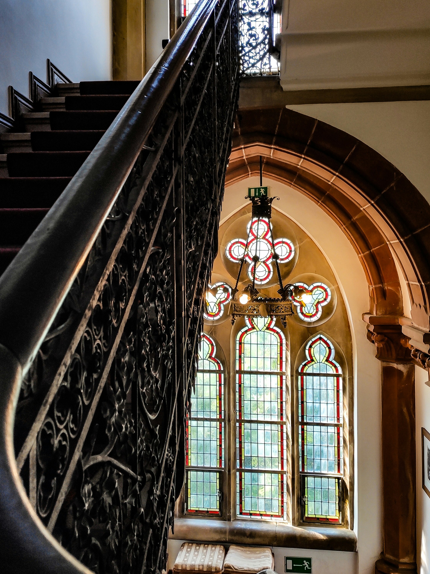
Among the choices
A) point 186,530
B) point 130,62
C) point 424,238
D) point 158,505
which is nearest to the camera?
point 158,505

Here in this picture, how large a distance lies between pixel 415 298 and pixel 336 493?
12.7 ft

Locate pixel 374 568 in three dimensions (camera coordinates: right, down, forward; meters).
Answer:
(2.00, 3.54, 6.65)

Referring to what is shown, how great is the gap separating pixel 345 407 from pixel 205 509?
2.51 m

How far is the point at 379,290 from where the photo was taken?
6298mm

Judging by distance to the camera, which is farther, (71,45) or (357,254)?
(357,254)

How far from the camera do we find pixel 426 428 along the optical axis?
5.80m

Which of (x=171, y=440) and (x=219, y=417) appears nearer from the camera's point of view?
(x=171, y=440)

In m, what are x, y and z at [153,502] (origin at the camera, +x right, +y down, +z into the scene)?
(-0.17, 0.60, 1.45)

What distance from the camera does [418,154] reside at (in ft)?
13.8

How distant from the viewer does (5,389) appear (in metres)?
0.64

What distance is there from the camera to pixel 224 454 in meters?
7.61

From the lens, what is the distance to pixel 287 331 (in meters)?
7.57

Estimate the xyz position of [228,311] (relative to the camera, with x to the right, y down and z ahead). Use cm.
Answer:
(19, 36, 767)

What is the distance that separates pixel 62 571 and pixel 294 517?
24.6 feet

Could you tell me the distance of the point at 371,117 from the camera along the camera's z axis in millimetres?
4286

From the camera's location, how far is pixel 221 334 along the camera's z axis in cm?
764

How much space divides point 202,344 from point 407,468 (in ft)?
10.4

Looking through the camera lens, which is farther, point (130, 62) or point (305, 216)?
point (305, 216)

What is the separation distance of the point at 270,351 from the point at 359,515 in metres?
2.40

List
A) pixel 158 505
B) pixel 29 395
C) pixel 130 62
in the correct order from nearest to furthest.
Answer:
pixel 29 395 → pixel 158 505 → pixel 130 62

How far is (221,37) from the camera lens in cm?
284

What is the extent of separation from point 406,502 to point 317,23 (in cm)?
549
